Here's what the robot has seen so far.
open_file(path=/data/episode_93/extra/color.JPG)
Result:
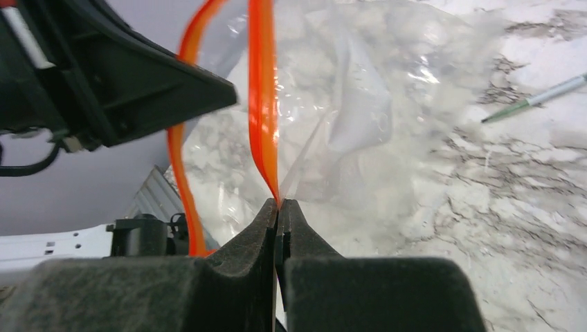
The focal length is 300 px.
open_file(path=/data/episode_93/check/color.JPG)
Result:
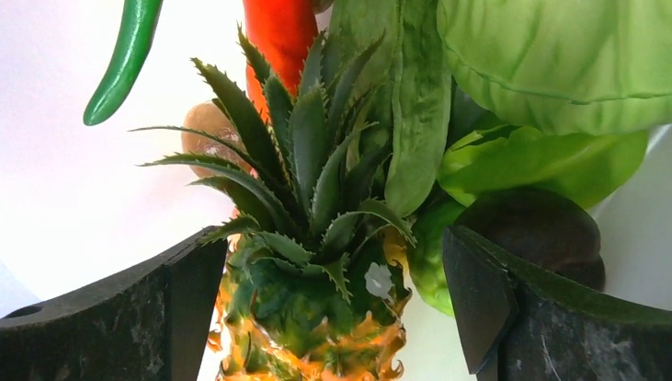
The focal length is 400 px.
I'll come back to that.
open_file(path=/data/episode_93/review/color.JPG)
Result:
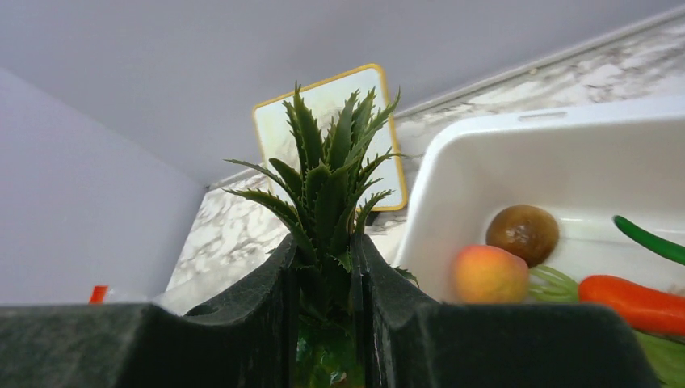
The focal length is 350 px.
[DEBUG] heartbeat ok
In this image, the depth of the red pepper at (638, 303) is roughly 269 millimetres.
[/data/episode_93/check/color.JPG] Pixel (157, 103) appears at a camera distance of 278 millimetres.
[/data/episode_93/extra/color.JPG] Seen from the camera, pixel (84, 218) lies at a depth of 648 millimetres.
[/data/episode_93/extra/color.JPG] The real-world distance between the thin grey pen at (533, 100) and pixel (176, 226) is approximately 557 millimetres.
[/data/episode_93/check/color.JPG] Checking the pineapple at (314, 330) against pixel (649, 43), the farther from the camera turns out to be the pineapple at (314, 330).
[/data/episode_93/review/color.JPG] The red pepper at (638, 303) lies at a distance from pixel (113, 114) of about 985 millimetres.
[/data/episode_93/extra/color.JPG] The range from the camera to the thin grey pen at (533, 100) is 309 millimetres.
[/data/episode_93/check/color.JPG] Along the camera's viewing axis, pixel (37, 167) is 221 millimetres out.
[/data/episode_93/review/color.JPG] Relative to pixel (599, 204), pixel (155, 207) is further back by 562 millimetres.
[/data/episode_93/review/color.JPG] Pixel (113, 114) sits 814 millimetres from the camera.
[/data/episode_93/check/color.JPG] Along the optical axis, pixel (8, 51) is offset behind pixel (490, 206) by 29 millimetres.
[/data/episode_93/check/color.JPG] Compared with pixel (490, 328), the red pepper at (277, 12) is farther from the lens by 50 millimetres.
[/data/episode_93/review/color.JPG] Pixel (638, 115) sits 263 millimetres from the camera.
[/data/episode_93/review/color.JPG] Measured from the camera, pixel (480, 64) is 571 millimetres away.
